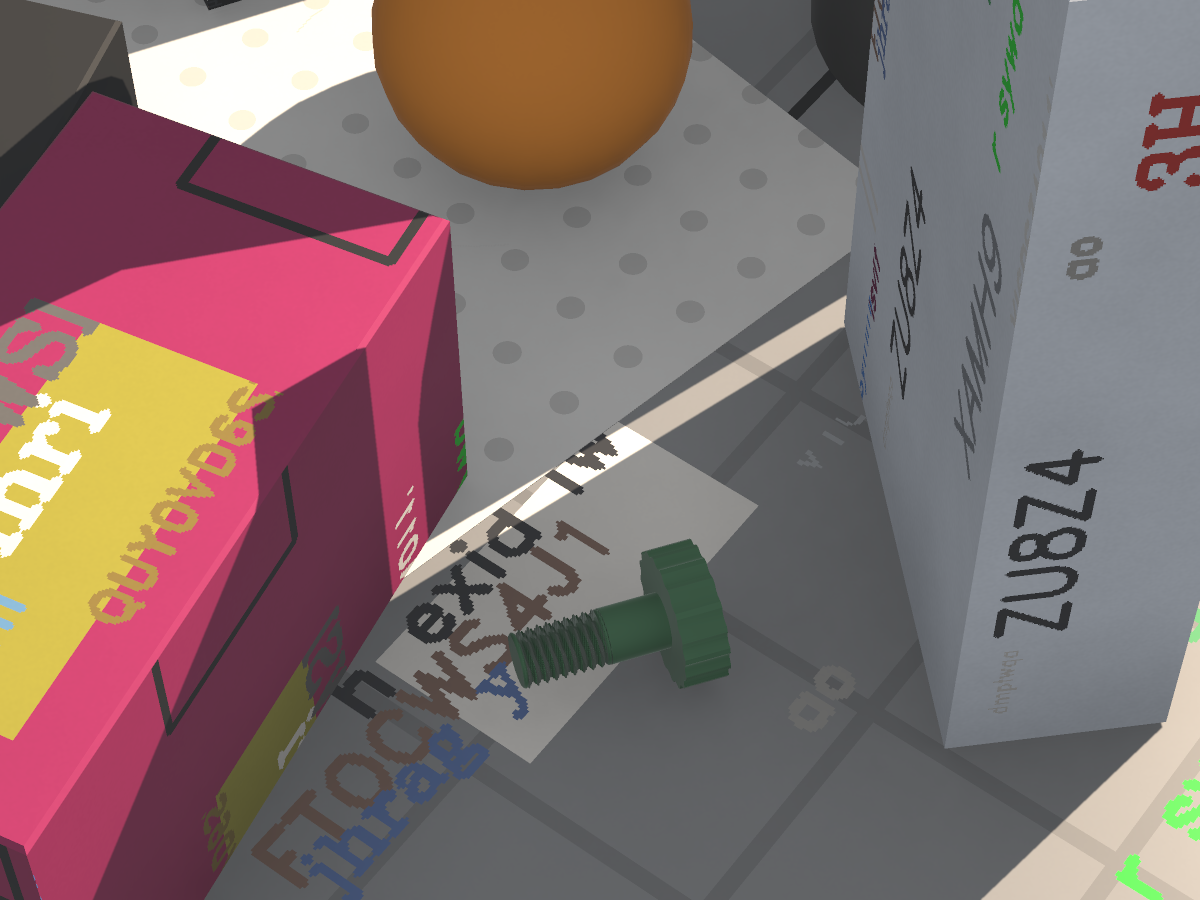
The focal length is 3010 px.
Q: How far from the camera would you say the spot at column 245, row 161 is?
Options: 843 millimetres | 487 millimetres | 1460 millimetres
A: 487 millimetres
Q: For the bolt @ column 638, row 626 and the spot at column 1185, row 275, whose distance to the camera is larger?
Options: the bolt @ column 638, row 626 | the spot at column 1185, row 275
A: the bolt @ column 638, row 626
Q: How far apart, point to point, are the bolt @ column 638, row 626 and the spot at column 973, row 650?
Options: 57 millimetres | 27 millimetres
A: 57 millimetres
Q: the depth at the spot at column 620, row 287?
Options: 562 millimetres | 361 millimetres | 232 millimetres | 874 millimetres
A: 562 millimetres
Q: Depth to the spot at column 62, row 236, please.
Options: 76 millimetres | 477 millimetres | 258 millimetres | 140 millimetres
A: 477 millimetres
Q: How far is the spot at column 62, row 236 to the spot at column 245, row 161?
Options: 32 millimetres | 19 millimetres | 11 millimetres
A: 32 millimetres
